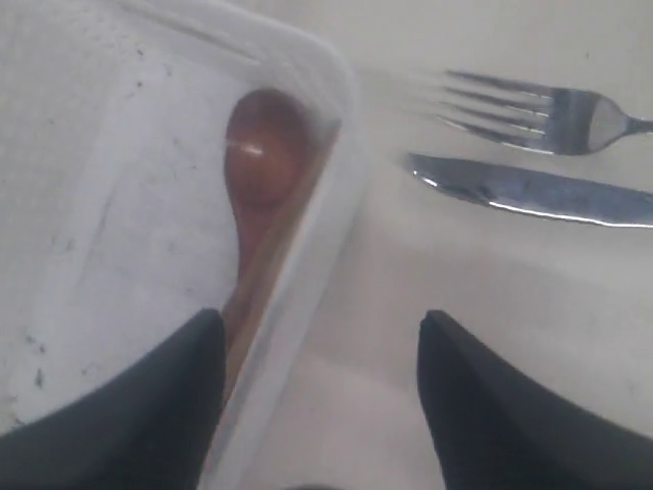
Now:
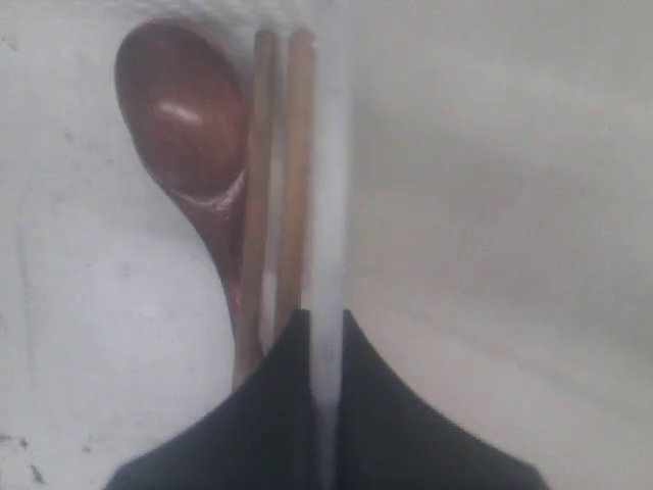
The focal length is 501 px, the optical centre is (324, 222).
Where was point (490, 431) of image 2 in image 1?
out of view
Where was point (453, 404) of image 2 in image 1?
out of view
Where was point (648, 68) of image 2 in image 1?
[472, 308]
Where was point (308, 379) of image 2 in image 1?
on the gripper
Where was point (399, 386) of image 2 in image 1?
on the gripper
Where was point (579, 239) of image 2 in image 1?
hidden
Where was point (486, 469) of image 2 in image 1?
on the gripper
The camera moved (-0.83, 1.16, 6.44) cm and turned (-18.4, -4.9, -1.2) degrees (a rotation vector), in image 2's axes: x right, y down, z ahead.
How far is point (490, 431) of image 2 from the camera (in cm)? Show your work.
Same point in image 1: out of view, so can't triangulate
Depth ~ 18.3 cm
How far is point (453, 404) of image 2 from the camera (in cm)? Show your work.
Same point in image 1: out of view, so can't triangulate
Depth ~ 18.5 cm
